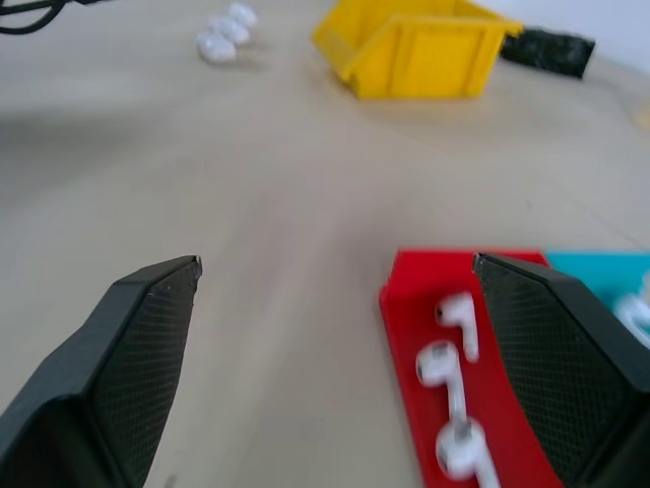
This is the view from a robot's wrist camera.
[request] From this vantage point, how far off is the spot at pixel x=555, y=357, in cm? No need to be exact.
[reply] About 7 centimetres.
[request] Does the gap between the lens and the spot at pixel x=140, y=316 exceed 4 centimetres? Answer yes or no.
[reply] Yes.
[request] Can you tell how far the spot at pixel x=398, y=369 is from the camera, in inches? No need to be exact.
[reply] About 7 inches.
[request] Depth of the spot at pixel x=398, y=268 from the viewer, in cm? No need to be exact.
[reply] About 20 centimetres.
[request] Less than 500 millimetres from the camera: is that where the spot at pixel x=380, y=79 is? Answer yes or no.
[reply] Yes.
